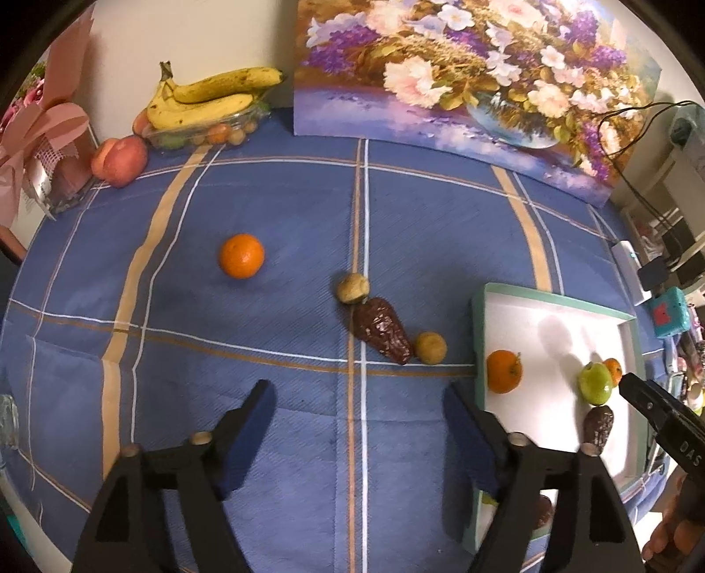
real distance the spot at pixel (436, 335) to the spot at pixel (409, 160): 0.236m
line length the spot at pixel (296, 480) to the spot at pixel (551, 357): 0.258m
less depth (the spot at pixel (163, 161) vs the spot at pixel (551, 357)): The spot at pixel (551, 357)
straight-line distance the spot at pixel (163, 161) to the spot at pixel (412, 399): 0.444m
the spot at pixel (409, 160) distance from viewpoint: 0.303m
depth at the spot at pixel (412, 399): 0.197m
